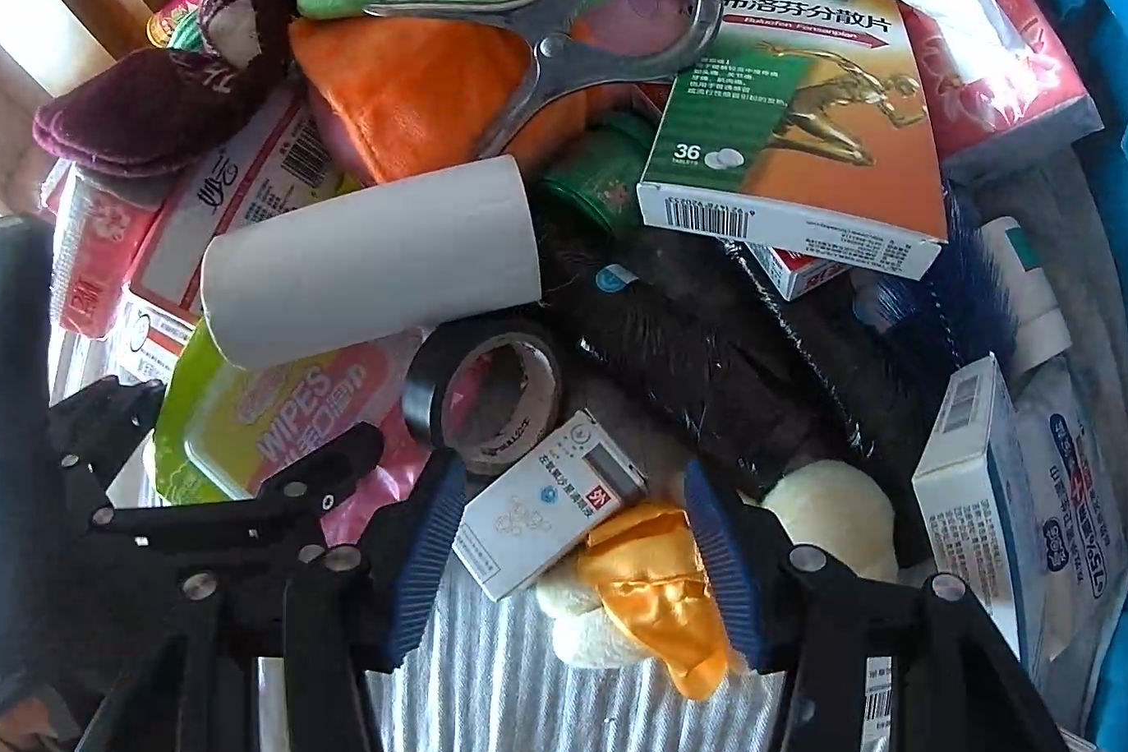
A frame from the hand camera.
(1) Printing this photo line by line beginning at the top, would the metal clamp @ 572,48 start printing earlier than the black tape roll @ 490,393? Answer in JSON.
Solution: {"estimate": "yes"}
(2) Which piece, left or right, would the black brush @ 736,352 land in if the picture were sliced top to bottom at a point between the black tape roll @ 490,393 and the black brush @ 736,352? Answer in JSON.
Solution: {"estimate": "right"}
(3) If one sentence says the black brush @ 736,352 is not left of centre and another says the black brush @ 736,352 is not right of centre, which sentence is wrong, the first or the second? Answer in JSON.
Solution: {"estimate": "the second"}
